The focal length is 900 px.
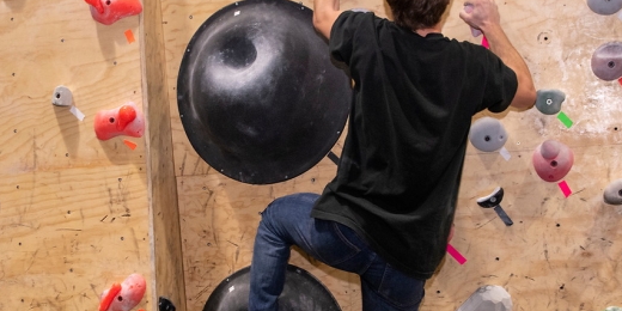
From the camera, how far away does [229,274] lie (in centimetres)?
319

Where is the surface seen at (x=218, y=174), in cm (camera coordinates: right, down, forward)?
(-33, 7, 319)

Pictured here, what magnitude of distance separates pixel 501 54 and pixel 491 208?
0.58 meters

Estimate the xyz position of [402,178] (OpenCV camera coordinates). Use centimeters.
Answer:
(25, 7, 247)

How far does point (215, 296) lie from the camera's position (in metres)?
3.15

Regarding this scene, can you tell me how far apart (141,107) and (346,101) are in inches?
27.1

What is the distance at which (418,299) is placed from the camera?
2701mm

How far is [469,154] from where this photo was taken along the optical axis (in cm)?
307

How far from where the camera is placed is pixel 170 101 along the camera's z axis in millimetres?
3219

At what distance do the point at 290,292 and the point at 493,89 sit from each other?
1.01 meters

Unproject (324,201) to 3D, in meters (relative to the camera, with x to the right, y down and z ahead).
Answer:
(0.04, 0.13, 2.56)

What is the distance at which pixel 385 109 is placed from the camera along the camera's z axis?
2.43 m

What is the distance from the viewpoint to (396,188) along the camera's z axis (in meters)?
2.46

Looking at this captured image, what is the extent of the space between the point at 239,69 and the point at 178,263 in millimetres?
745

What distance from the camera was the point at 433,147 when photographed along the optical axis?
8.02 ft

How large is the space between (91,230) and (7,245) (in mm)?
318

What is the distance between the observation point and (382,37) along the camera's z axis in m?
2.46

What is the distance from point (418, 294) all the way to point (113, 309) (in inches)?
38.8
